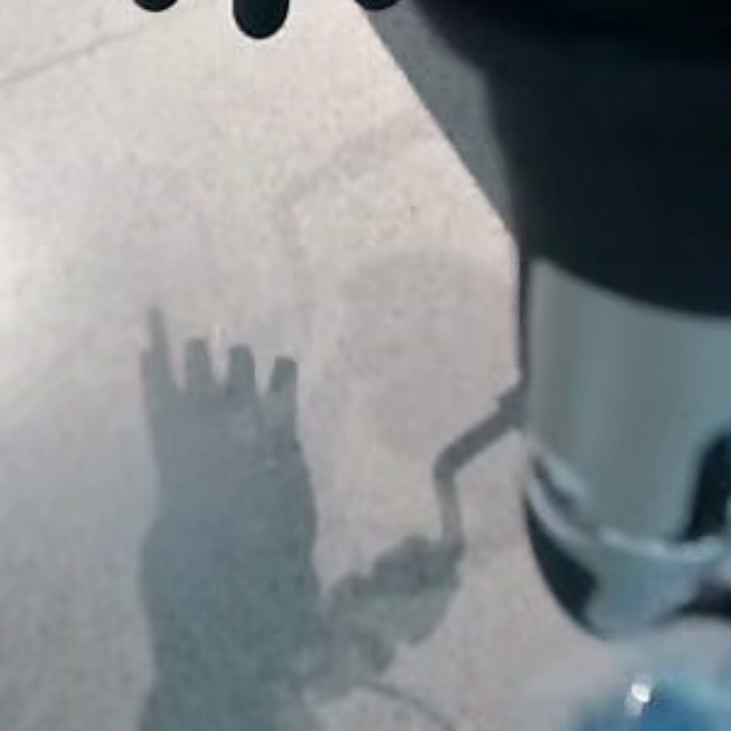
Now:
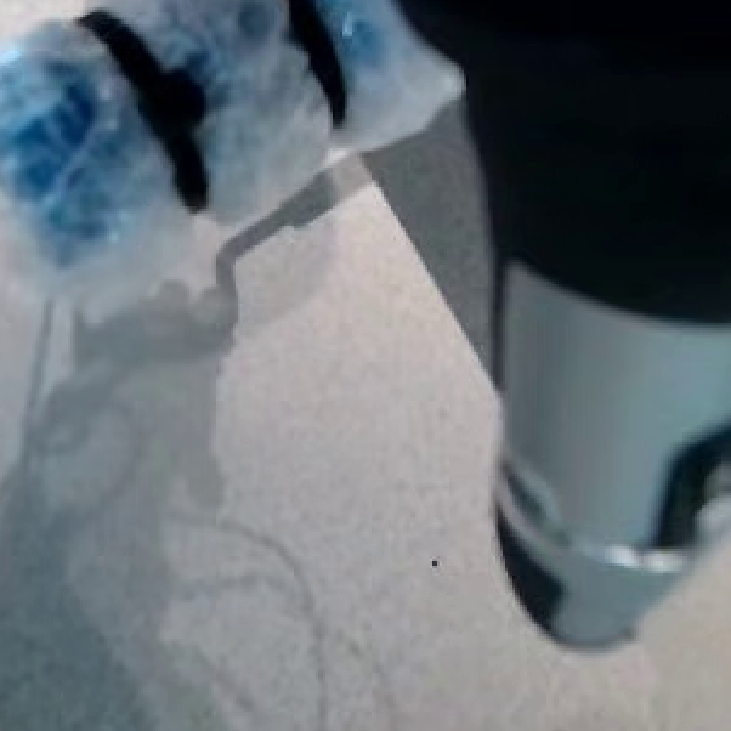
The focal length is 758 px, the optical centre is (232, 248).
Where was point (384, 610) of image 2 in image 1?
out of view
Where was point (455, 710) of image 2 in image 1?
out of view
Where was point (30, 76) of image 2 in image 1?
moved
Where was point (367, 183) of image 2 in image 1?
hidden
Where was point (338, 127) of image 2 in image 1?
moved
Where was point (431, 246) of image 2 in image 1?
hidden
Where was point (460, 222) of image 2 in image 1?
hidden
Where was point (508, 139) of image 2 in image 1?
on the gripper
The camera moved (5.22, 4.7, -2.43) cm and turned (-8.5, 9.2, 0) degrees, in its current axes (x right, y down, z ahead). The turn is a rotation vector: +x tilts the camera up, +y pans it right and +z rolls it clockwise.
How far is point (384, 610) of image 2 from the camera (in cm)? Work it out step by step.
In image 1: out of view, so can't triangulate
Depth by eye: about 44.9 cm
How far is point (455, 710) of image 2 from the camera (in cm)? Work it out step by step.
In image 1: out of view, so can't triangulate
Depth by eye: about 45.1 cm
